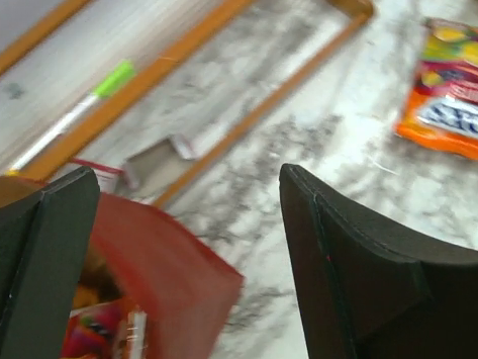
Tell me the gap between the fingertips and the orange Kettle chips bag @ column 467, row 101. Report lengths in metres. 0.379m
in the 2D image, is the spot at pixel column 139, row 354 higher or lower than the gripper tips lower
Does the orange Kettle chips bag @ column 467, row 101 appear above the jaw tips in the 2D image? yes
